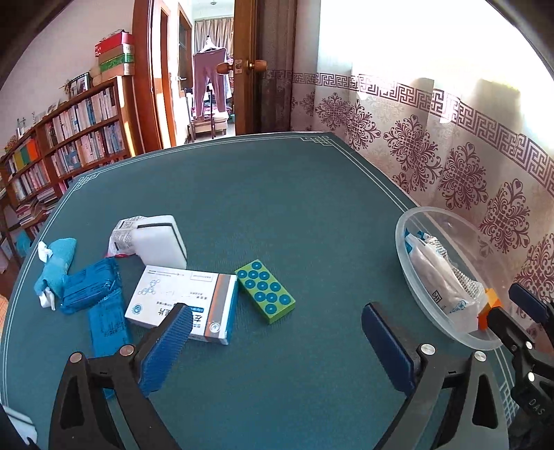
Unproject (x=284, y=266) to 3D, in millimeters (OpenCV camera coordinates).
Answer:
(6, 24, 229)

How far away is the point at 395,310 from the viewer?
19.1cm

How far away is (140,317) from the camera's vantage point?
15.5 cm

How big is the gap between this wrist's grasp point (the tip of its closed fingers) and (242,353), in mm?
72

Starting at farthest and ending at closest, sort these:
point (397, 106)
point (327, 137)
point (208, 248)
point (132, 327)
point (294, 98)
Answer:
point (294, 98) → point (327, 137) → point (397, 106) → point (208, 248) → point (132, 327)

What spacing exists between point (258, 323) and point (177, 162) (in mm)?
387

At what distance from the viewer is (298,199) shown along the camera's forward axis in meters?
0.315

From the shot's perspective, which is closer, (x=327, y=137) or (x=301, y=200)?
(x=301, y=200)

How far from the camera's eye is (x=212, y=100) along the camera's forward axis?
7.582ft

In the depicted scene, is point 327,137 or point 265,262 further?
point 327,137

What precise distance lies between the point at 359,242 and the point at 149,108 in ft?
5.116

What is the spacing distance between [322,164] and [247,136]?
236mm

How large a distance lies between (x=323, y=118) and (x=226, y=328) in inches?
29.34

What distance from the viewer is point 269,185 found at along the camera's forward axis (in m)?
0.339

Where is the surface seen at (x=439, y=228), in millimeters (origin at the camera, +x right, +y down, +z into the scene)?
(260, -25, 275)

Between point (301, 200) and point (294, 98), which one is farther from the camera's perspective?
point (294, 98)

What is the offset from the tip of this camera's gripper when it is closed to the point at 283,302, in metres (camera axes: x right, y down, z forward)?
(0.004, 0.017, 0.052)

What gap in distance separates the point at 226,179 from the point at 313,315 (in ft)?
0.884

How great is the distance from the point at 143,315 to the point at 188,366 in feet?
0.198

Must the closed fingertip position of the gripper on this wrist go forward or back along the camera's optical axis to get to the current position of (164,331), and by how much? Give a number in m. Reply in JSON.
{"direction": "back", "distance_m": 0.051}

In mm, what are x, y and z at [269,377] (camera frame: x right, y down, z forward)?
(-7, 108, 149)

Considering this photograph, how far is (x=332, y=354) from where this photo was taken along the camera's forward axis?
0.534ft

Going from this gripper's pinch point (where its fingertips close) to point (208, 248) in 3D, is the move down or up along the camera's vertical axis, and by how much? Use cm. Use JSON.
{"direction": "up", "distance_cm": 2.9}

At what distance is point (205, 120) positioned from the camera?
274.3 cm

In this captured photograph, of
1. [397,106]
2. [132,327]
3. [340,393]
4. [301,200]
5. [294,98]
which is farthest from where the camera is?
[294,98]

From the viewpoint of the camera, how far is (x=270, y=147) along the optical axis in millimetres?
458

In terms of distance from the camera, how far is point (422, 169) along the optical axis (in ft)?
0.996
